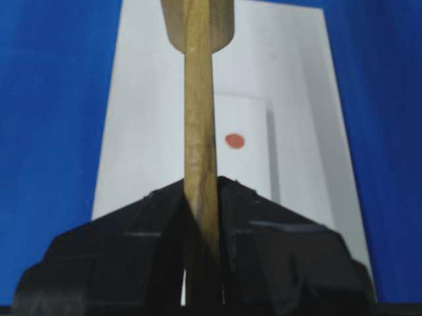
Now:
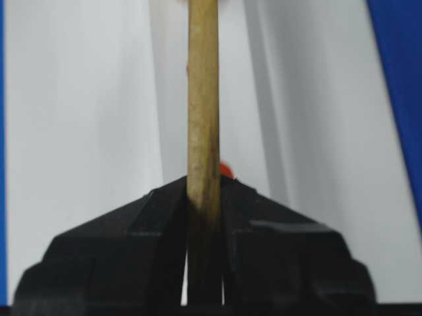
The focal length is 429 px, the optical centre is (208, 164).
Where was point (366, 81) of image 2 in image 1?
[360, 228]
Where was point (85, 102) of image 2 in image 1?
hidden
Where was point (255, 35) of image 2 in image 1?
[282, 182]
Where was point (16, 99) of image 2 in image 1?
[106, 203]
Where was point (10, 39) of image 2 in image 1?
[108, 159]
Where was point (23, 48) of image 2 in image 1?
[116, 167]
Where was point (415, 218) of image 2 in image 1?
out of view
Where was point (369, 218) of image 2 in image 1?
out of view
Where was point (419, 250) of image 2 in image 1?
out of view
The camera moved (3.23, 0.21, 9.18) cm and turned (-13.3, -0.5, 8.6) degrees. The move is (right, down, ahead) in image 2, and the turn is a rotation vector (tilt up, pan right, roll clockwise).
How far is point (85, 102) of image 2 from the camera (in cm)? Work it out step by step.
Same point in image 1: hidden, so can't triangulate
Depth by eye ≈ 24.9 cm
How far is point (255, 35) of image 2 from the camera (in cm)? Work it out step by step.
Same point in image 1: (282, 182)
Lens distortion: small
Without the rotation = (282, 182) rotated by (13.3, 0.5, -8.6) degrees = (282, 70)
Shift in y = 70 - 35 = 35 px
Pixels from centre = 70 - 164 = -94 px
Depth = (focal length * move down - pixels from centre * move ahead) / shift = (429 * 0.21 - (-94) * 9.18) / 35 = (90.09 - (-862.92)) / 35 = 953.01 / 35 = 27.2 cm
